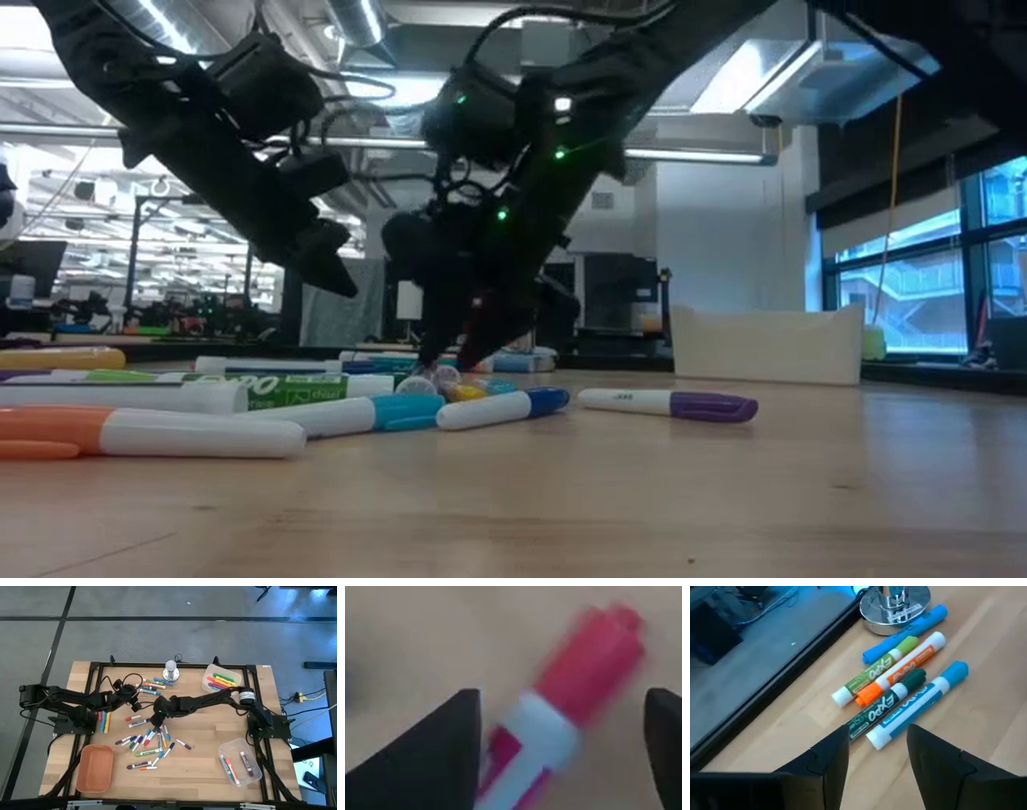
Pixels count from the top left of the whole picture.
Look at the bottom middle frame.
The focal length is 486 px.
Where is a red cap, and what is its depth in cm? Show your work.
Position in the image: (574, 675)
Edge pixels: (555, 707), (635, 611)
Size in pixels = sqrt((635 - 555)^2 + (707 - 611)^2) = 125 px
True size ≈ 3.2 cm
Depth = focal length * true size / size in pixels = 486 * 3.2 / 125 = 12.4 cm
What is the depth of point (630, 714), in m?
0.119
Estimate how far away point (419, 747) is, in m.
0.077
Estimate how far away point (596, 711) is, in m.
0.120
